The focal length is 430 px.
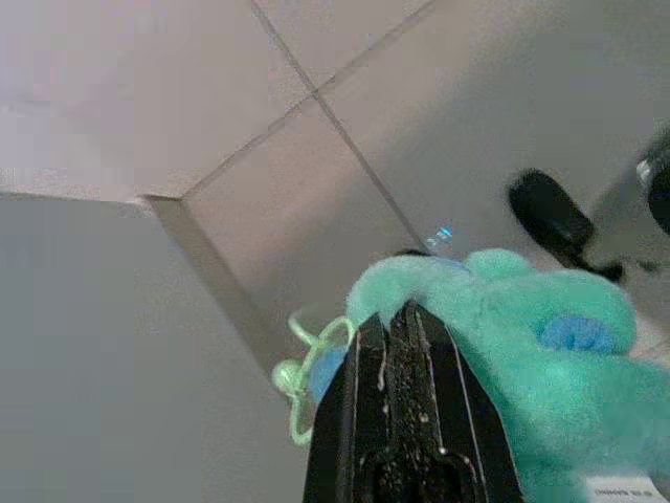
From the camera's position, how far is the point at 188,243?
682 millimetres

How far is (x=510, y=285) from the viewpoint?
117 mm

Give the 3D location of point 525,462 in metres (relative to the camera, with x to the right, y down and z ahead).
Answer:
(0.042, 0.048, 0.096)

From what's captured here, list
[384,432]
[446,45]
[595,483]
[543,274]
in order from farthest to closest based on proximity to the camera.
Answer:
[446,45] → [543,274] → [595,483] → [384,432]

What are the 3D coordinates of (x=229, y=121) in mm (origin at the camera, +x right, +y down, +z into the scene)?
(-167, -198, 660)

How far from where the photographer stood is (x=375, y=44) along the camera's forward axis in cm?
62.6

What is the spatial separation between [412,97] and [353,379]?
609 millimetres

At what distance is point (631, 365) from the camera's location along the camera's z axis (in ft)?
0.34

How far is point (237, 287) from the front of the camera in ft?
2.27

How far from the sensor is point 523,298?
0.368 ft

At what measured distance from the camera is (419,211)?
0.64 m

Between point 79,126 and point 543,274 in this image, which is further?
point 79,126

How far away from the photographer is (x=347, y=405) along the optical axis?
0.259 feet

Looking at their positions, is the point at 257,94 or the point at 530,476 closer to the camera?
the point at 530,476

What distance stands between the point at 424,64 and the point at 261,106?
25.0 cm

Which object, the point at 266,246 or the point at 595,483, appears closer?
the point at 595,483

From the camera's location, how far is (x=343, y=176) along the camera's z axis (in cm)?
65.8

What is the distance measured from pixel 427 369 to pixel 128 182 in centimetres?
70.5

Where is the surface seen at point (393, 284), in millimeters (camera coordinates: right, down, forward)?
(16, 10, 125)

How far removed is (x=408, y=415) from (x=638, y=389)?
60 mm

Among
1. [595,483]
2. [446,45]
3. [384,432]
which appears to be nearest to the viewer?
[384,432]

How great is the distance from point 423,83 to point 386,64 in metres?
0.06

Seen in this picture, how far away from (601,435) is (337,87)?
2.034 feet
